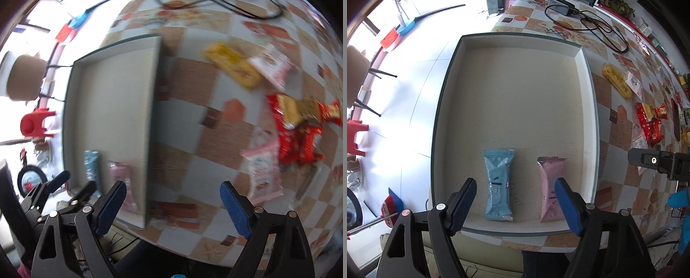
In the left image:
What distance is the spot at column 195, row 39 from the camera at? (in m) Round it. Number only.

0.14

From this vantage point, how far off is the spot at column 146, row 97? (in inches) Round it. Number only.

7

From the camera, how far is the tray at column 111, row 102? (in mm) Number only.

188

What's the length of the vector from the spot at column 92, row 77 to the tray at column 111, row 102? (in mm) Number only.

86

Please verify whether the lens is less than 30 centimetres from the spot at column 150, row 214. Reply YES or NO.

YES

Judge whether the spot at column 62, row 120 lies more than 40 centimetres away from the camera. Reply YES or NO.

NO

